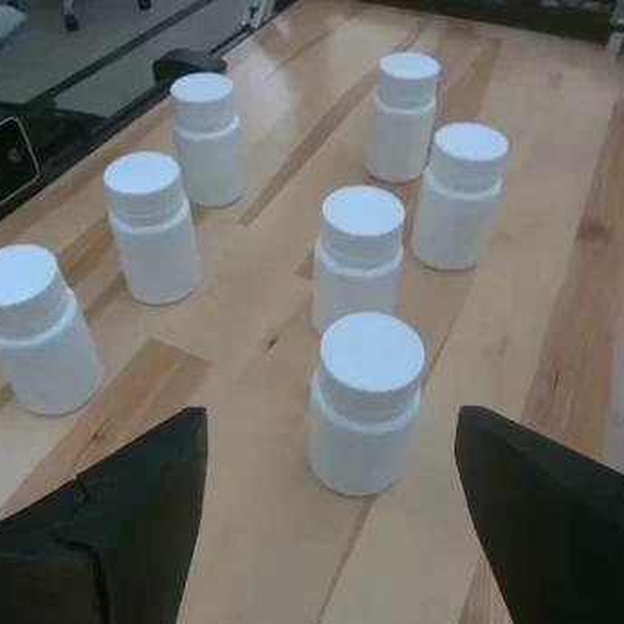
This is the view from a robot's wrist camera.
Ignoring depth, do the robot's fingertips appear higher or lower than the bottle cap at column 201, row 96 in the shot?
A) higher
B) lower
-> B)
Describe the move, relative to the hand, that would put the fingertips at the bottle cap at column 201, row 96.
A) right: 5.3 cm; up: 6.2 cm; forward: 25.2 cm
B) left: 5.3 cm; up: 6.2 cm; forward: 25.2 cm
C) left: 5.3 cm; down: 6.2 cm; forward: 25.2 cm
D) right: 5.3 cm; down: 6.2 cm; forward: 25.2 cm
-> B)
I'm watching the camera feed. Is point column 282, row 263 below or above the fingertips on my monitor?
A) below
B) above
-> B)
